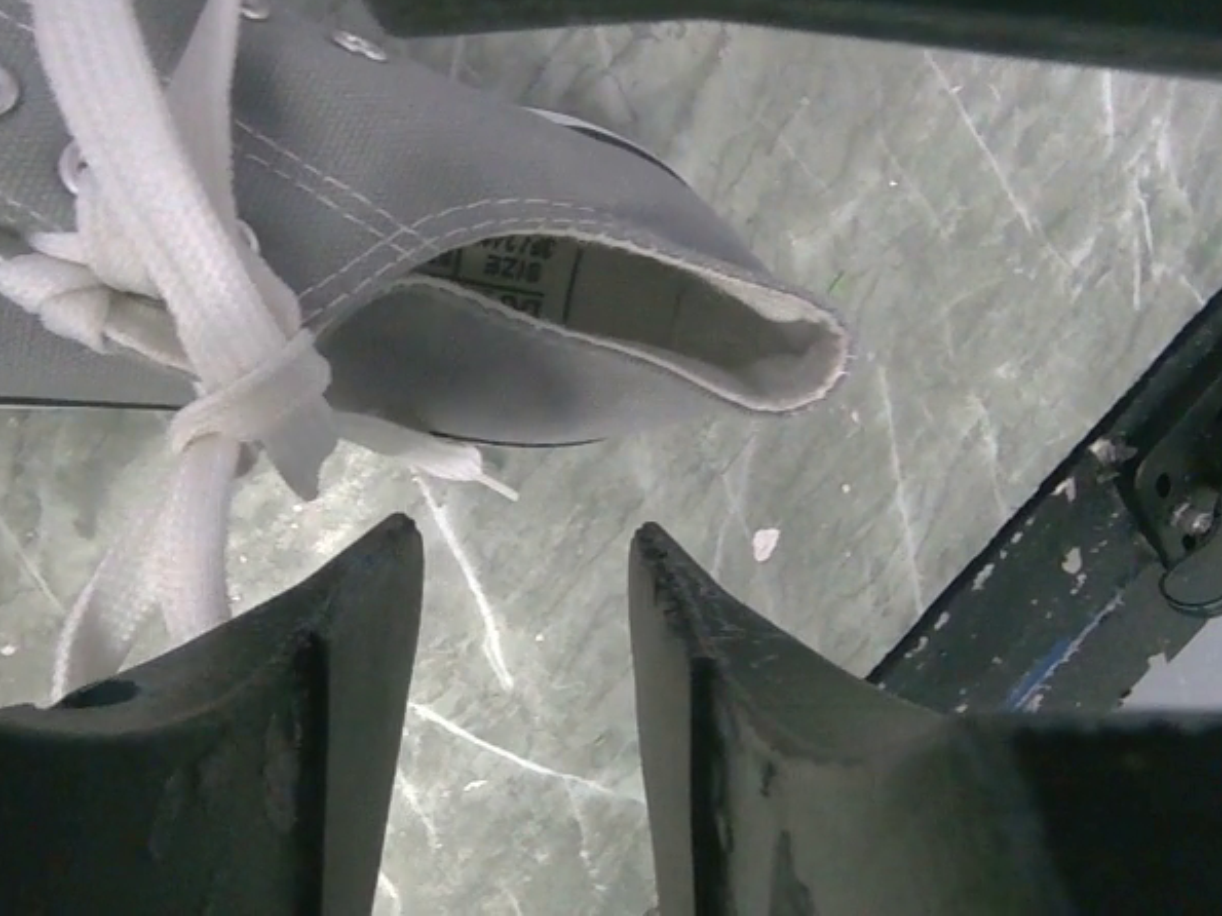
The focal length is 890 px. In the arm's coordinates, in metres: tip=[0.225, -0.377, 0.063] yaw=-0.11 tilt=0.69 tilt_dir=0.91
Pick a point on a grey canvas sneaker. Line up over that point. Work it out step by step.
Grey canvas sneaker: at (74, 187)
Spot straight below the gripper: (456, 458)
Error right in the image ≈ -0.059 m
Error up in the image ≈ 0.057 m
Image right, in the arm's axes = (cos(yaw), sin(yaw)) = (cos(-0.11), sin(-0.11)) = (0.994, -0.110)
Image up, in the arm's axes = (-sin(yaw), cos(yaw)) = (0.110, 0.994)
Move = error right · image right + error up · image up = -0.059 · (0.994, -0.110) + 0.057 · (0.110, 0.994) = (-0.052, 0.063) m
Target = tip + move = (0.225, -0.377) + (-0.052, 0.063) = (0.173, -0.314) m
Distance to move = √((-0.052)² + 0.063²) = 0.082 m
Lined up to begin with (within 0.02 m)? 0.082 ≥ 0.02, so no
